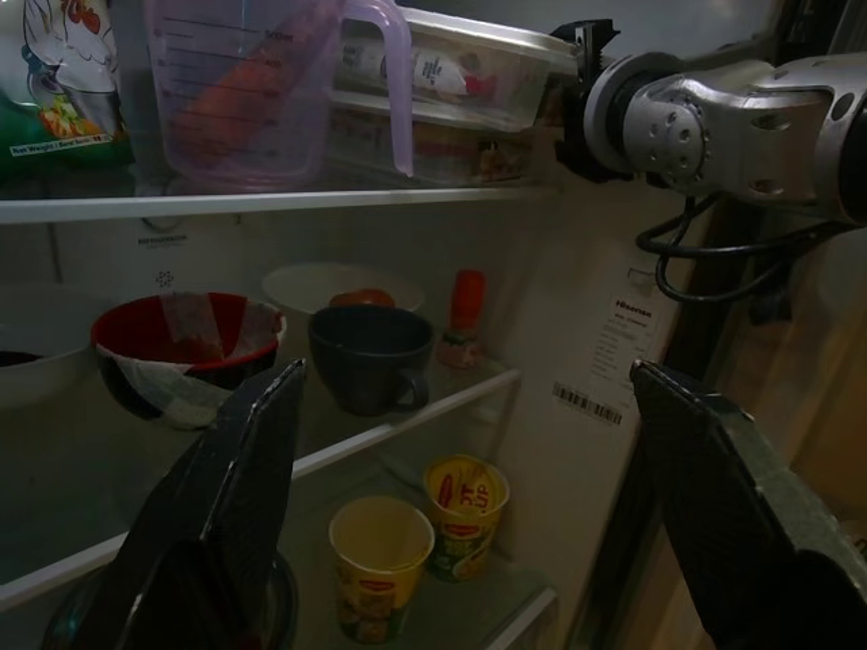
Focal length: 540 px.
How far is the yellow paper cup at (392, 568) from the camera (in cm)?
44.0
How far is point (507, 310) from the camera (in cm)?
51.9
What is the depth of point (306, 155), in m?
0.315
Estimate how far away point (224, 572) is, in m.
0.067
